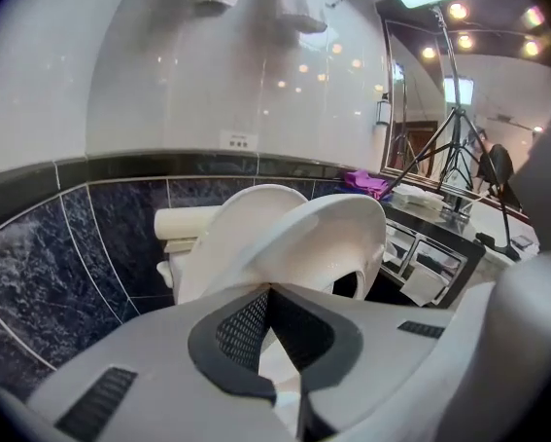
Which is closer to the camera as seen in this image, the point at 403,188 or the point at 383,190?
the point at 383,190

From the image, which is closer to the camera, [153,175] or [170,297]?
[153,175]

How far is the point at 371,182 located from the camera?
0.53m

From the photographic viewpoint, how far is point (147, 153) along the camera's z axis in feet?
0.82

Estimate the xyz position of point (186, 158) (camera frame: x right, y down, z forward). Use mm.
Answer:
(-215, -149, 299)

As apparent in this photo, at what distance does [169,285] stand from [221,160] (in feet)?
1.06

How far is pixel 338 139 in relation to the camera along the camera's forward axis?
0.48m

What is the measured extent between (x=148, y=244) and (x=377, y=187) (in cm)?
78.4

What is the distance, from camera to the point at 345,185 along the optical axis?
56.4cm

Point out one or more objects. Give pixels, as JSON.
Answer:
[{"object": "seat", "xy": [339, 230]}]

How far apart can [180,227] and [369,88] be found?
2.926 feet

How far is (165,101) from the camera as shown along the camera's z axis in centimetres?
22.0

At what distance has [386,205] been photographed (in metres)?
0.41

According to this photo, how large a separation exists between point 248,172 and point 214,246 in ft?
0.81

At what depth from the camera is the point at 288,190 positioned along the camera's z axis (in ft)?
0.82

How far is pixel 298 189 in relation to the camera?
49.0cm

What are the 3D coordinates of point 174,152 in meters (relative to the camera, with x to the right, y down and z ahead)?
(-0.238, -0.159, 0.280)

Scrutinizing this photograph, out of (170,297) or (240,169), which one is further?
(170,297)
